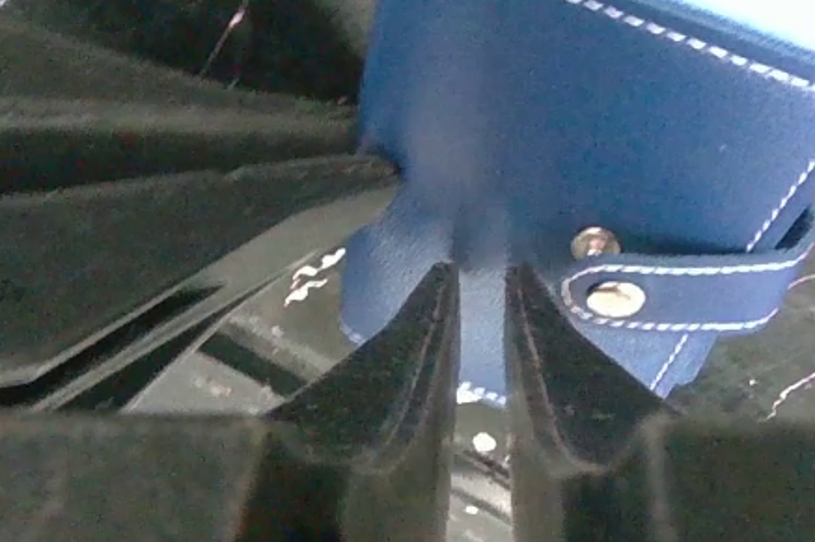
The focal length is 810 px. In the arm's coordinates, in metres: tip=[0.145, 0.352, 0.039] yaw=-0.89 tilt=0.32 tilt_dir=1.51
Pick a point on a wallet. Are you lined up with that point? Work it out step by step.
Wallet: at (623, 90)
Going straight down, the gripper lands at: (488, 250)
Error right in the picture ≈ 0.023 m
Error up in the picture ≈ 0.041 m
Picture right, in the arm's axes = (cos(yaw), sin(yaw)) = (cos(-0.89), sin(-0.89)) = (0.629, -0.777)
Picture up, in the arm's axes = (-sin(yaw), cos(yaw)) = (0.777, 0.629)
Move = error right × picture right + error up × picture up = 0.023 × (0.629, -0.777) + 0.041 × (0.777, 0.629) = (0.046, 0.008) m
Target = tip + move = (0.145, 0.352) + (0.046, 0.008) = (0.191, 0.360) m
Distance to move = √(0.046² + 0.008²) = 0.047 m
Lined up (within 0.02 m)? 0.047 ≥ 0.02, so no
